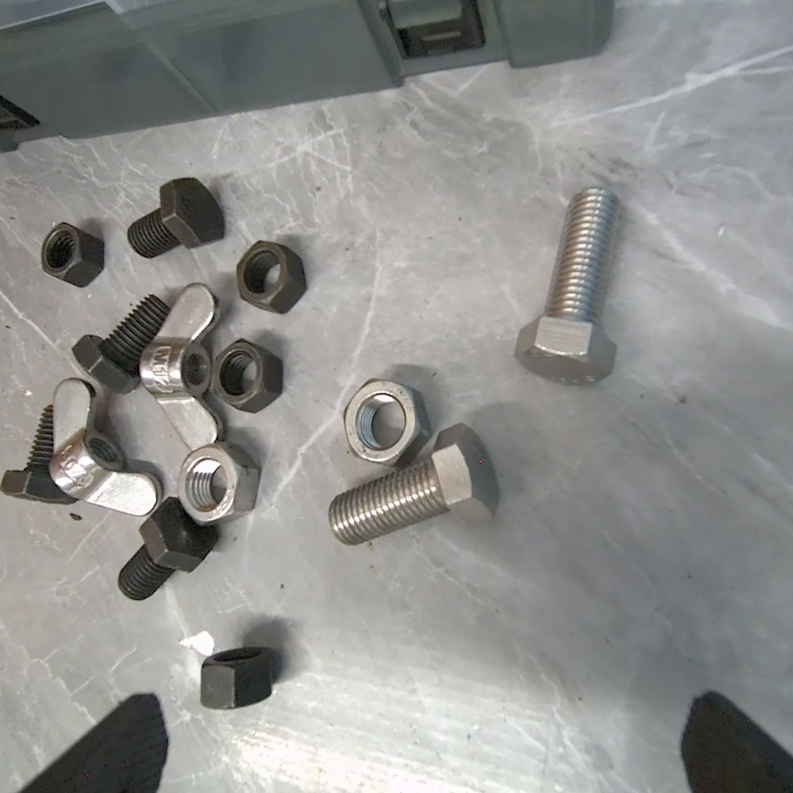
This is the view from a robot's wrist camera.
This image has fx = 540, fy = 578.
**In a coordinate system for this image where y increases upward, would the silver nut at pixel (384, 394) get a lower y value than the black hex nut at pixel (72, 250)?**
Yes.

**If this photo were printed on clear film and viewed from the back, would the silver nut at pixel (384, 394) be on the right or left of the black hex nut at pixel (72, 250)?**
Left.

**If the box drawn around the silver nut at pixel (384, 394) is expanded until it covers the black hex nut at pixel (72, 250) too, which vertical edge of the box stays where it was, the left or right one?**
Right.

